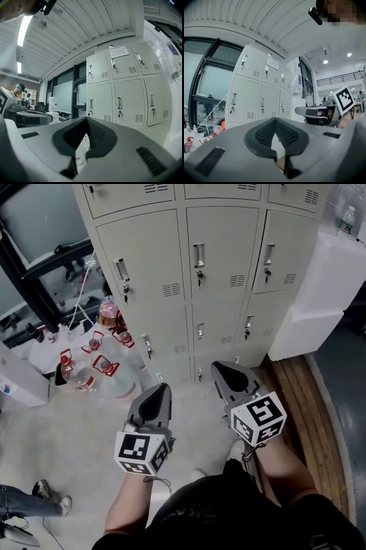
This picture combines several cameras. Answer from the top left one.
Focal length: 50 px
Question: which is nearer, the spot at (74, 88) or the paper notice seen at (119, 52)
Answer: the paper notice seen at (119, 52)

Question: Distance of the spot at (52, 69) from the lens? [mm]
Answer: 2272mm

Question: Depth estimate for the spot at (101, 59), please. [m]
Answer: 0.626m

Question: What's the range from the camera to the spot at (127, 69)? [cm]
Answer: 46.7cm

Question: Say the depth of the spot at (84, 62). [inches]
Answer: 70.1in

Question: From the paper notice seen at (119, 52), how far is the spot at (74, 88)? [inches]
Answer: 60.4in

